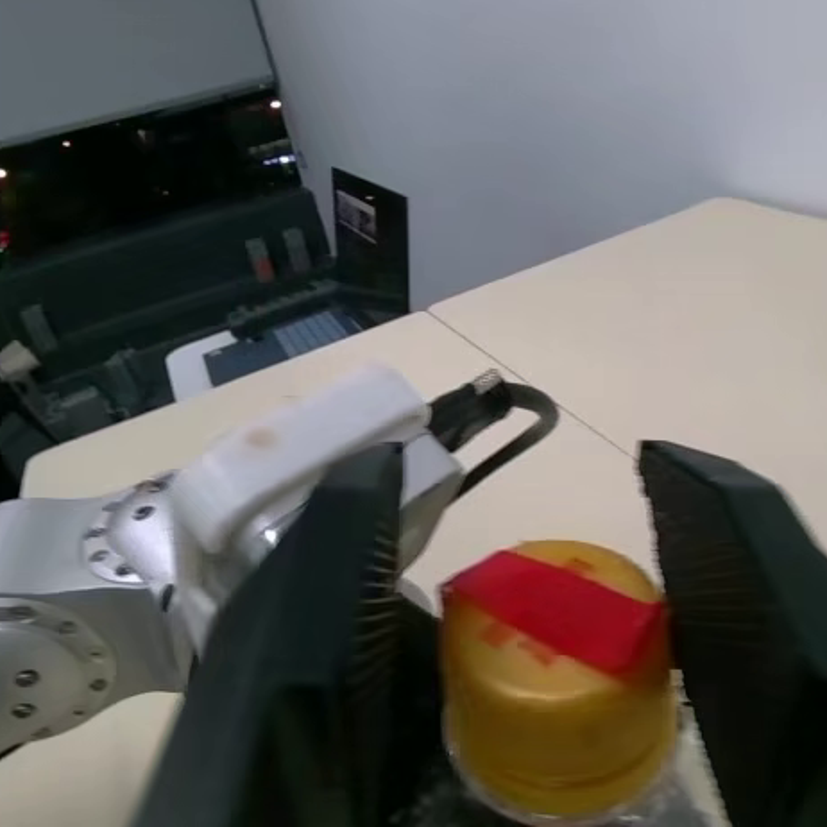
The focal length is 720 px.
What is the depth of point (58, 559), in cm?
19.3
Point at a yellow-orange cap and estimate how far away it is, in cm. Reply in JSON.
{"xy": [559, 700], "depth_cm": 7.8}
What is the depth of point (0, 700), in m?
0.19
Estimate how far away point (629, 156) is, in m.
0.96
